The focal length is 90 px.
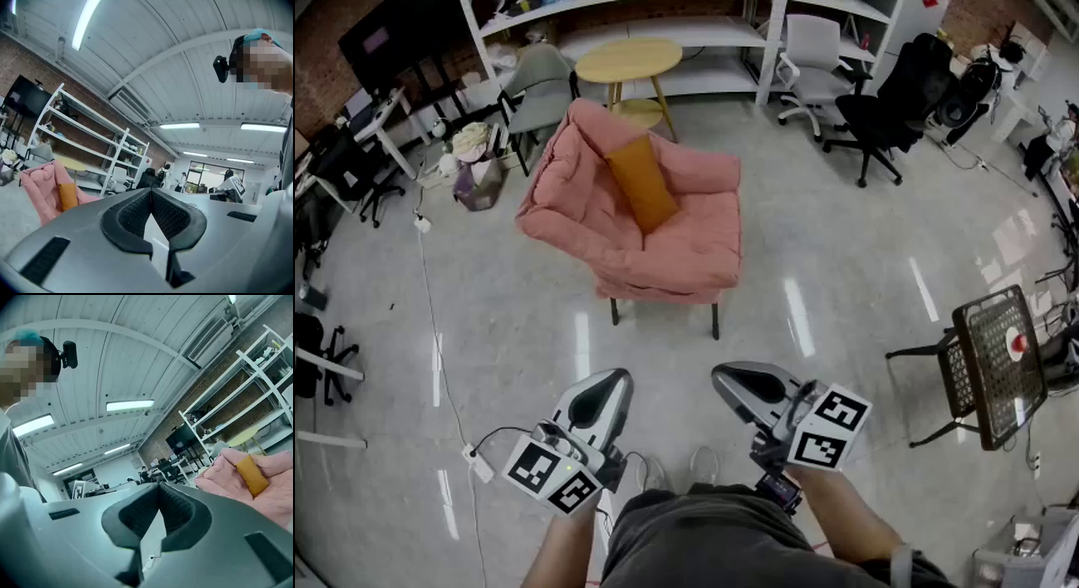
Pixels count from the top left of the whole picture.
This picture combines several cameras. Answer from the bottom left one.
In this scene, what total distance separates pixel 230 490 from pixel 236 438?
1.176 m

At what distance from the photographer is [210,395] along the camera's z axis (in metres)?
1.925

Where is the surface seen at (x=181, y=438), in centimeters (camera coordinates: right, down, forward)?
(115.0, -10.7, 283.9)

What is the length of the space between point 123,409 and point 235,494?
2.845m

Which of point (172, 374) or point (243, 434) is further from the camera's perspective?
point (172, 374)

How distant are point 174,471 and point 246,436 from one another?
2.374 metres

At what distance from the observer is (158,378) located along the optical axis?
6.687ft

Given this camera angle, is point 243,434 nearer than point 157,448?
Yes

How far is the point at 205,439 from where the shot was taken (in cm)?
236.7

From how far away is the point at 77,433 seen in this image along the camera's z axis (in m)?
2.373

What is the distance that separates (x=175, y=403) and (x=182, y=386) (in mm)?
627

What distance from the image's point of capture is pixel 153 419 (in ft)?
13.506

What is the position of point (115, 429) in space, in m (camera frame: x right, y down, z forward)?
(-1.133, -0.442, 3.286)

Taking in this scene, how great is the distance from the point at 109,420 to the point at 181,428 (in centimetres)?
213.3

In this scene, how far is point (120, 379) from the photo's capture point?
5.349 feet

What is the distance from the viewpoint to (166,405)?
3.493 metres

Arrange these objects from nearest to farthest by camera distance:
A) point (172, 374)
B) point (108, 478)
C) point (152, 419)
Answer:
point (172, 374), point (152, 419), point (108, 478)

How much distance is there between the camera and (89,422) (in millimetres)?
2165

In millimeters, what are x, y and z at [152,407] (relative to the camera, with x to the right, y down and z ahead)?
(211, -1243, 3205)

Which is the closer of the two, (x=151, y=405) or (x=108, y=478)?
(x=151, y=405)

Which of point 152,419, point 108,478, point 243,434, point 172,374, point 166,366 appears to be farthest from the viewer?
point 108,478

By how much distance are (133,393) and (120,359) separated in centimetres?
95.2

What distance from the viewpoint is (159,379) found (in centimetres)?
206.5
